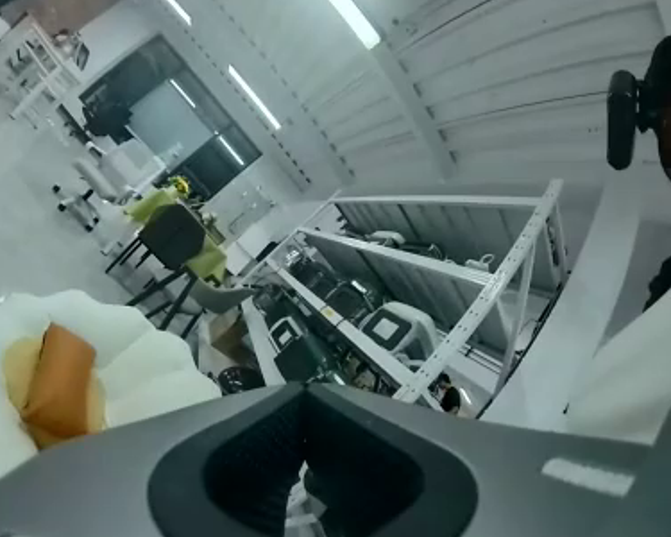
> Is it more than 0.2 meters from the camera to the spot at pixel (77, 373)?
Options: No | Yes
Yes
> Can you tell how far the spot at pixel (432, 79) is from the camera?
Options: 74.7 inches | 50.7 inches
74.7 inches
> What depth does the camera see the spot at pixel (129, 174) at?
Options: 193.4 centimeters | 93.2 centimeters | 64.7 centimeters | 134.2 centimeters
193.4 centimeters
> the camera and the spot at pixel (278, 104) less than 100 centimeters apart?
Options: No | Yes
No
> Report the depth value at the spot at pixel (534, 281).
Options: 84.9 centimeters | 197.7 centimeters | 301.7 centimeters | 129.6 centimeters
129.6 centimeters
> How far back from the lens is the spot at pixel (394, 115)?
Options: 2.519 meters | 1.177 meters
2.519 meters
